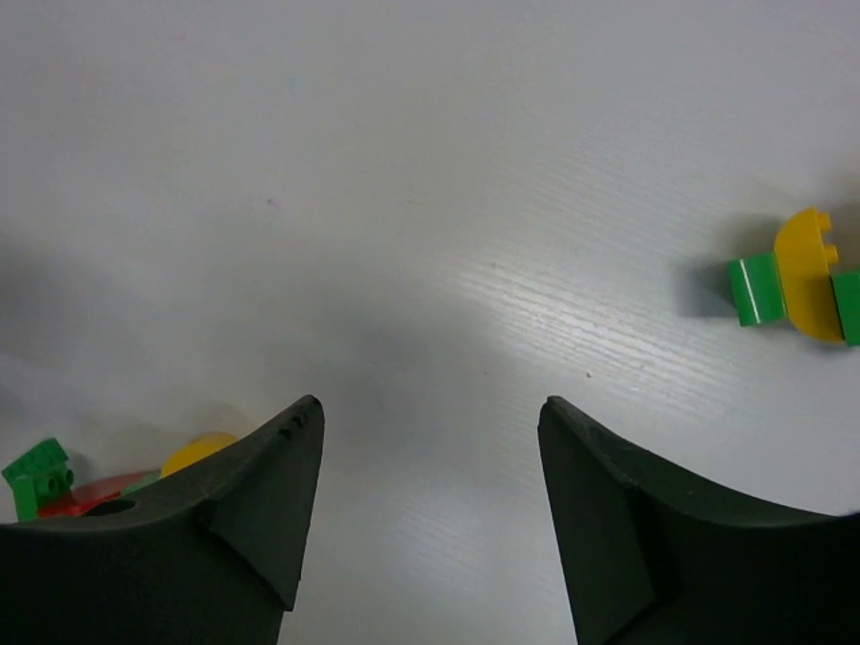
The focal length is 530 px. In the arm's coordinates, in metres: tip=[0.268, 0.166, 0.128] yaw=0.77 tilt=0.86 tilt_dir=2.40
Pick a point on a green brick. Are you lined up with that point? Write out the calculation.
Green brick: pixel (754, 276)
Going straight down, the gripper lands at: (451, 371)
Gap right in the image ~ 0.143 m
Gap up in the image ~ 0.045 m
Image right, in the arm's axes = (cos(yaw), sin(yaw)) = (cos(0.77), sin(0.77)) = (0.718, 0.696)
Image up, in the arm's axes = (-sin(yaw), cos(yaw)) = (-0.696, 0.718)
Move = gap right * image right + gap up * image up = 0.143 * (0.718, 0.696) + 0.045 * (-0.696, 0.718) = (0.071, 0.132) m
New position = tip + move = (0.268, 0.166) + (0.071, 0.132) = (0.339, 0.298) m
Distance to move = sqrt(0.071**2 + 0.132**2) = 0.150 m
Lined up (within 0.02 m)? 0.150 >= 0.02, so no
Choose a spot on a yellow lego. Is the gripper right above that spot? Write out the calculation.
Yellow lego: pixel (804, 258)
Going straight down, the gripper lands at: (451, 371)
Gap right in the image ~ 0.165 m
Gap up in the image ~ 0.053 m
Image right, in the arm's axes = (cos(yaw), sin(yaw)) = (cos(0.77), sin(0.77)) = (0.718, 0.696)
Image up, in the arm's axes = (-sin(yaw), cos(yaw)) = (-0.696, 0.718)
Move = gap right * image right + gap up * image up = 0.165 * (0.718, 0.696) + 0.053 * (-0.696, 0.718) = (0.082, 0.153) m
New position = tip + move = (0.268, 0.166) + (0.082, 0.153) = (0.350, 0.319) m
Distance to move = sqrt(0.082**2 + 0.153**2) = 0.174 m
Lined up (within 0.02 m)? 0.174 >= 0.02, so no
